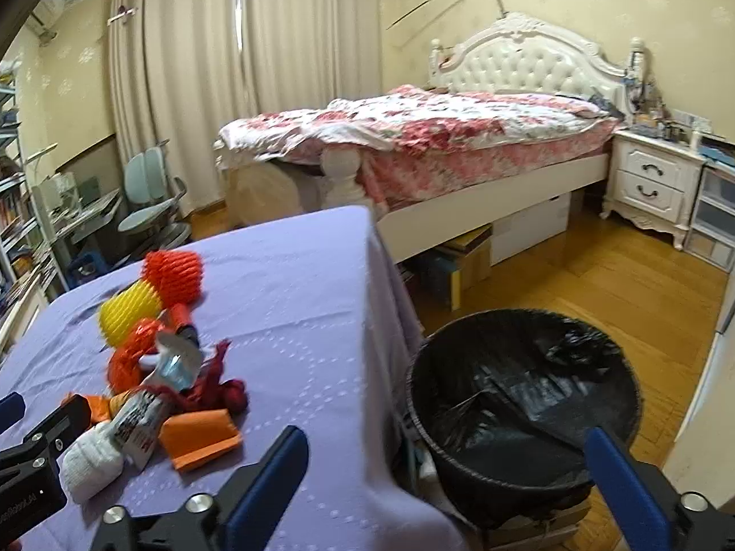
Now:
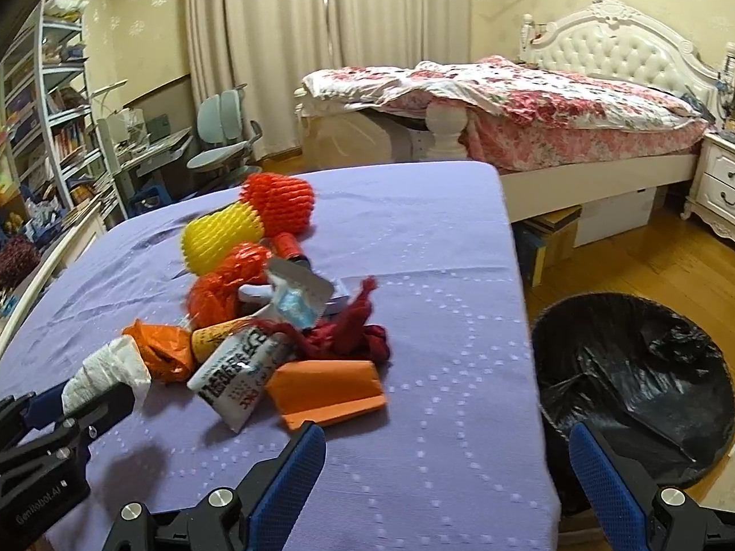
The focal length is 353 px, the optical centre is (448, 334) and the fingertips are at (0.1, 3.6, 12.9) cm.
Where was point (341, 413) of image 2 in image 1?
[209, 453]
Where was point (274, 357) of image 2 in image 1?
[161, 413]
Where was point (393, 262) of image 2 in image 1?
[261, 320]
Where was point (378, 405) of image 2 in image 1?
[234, 445]
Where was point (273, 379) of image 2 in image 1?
[162, 431]
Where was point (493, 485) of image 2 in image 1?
[317, 504]
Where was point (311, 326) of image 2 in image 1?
[190, 386]
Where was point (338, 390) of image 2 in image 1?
[206, 435]
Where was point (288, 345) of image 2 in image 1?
[170, 403]
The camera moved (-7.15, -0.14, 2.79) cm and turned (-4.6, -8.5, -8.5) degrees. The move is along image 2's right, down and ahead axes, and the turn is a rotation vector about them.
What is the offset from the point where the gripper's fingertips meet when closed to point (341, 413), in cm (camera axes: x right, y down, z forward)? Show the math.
In image 1: (209, 453)
Lens distortion: too large to triangulate
Estimated depth ≈ 15.8 cm
Right of the camera ≈ -5.1 cm
Down from the camera ≈ 3.8 cm
Offset = (right, down, depth) - fingertips = (-5.1, 3.8, 15.8) - (0.1, 3.6, 12.9) = (-5.2, 0.2, 2.9) cm
Between the fingers? no
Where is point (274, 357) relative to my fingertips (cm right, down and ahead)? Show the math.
In image 1: (161, 413)
Lens distortion: too large to triangulate
Estimated depth ≈ 16.6 cm
Right of the camera ≈ -9.0 cm
Down from the camera ≈ 1.2 cm
Offset = (right, down, depth) - fingertips = (-9.0, 1.2, 16.6) - (0.1, 3.6, 12.9) = (-9.1, -2.4, 3.7) cm
Between the fingers? no
